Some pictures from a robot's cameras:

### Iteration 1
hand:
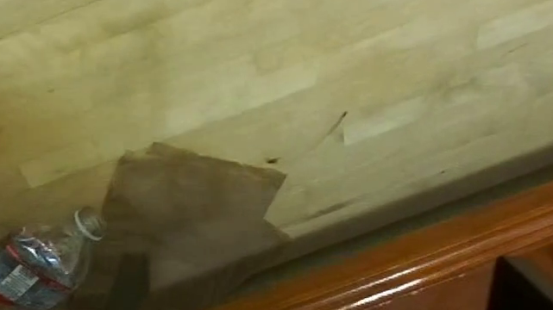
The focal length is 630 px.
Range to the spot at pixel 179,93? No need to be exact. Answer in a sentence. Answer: The range from the camera to the spot at pixel 179,93 is 465 mm.

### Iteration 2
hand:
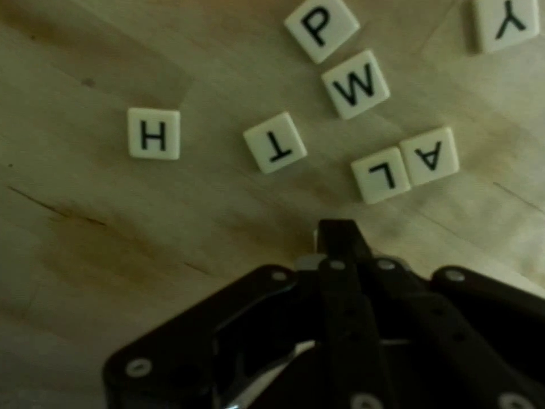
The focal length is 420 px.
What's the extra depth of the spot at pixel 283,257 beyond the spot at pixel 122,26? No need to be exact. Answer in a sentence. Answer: The additional distance from the camera to the spot at pixel 283,257, beyond the spot at pixel 122,26, is 37 mm.
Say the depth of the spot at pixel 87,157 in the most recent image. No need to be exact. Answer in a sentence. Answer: Seen from the camera, the spot at pixel 87,157 in the most recent image lies at a depth of 163 mm.
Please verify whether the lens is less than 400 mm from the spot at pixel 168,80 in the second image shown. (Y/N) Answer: Y
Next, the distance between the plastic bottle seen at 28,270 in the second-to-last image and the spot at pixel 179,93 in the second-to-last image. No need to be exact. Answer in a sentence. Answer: In the real scene, the plastic bottle seen at 28,270 in the second-to-last image and the spot at pixel 179,93 in the second-to-last image are separated by 176 mm, point to point.
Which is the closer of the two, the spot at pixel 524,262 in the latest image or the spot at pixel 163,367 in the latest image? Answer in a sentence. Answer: When the spot at pixel 524,262 in the latest image and the spot at pixel 163,367 in the latest image are compared by distance to the camera, the closer is the spot at pixel 163,367 in the latest image.
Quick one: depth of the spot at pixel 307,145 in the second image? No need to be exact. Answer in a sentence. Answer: The distance between the lens and the spot at pixel 307,145 in the second image is 162 mm.
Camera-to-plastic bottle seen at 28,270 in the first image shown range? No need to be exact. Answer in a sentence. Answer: From the lens, the plastic bottle seen at 28,270 in the first image shown is about 455 mm away.
